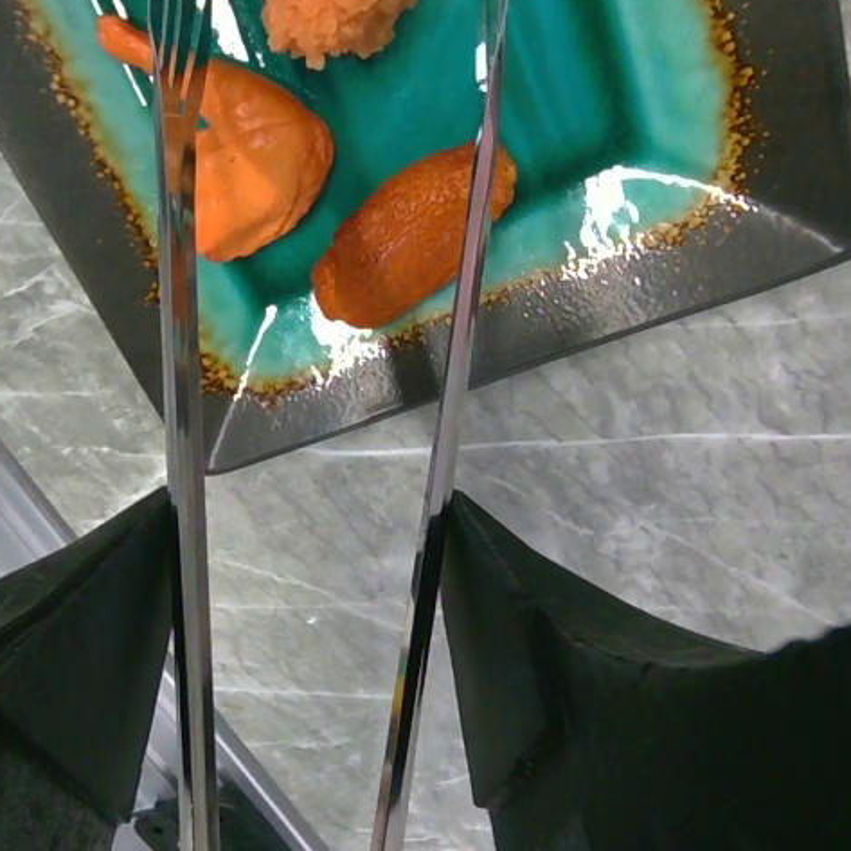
Operator: Is the teal plate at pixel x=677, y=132 left or right of the robot hand?
[A] right [B] left
Robot: [A] right
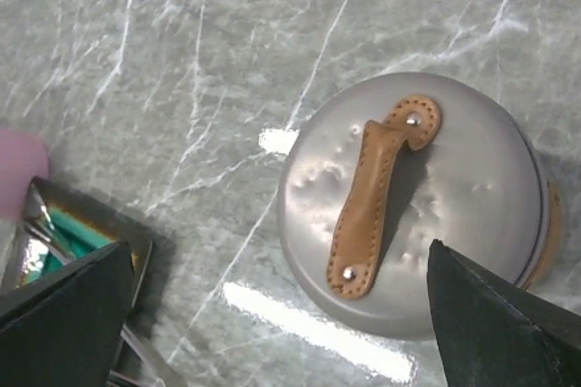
Operator: Is the grey lid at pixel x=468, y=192 left or right of the robot hand?
[A] left [B] right
Robot: [B] right
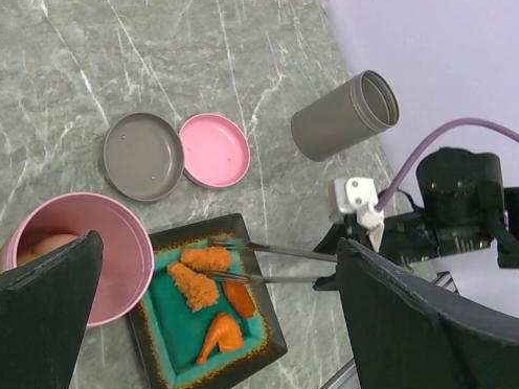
Operator: Is the grey round dish at pixel x=143, y=153 left or right of the robot hand?
[A] right [B] left
Robot: [B] left
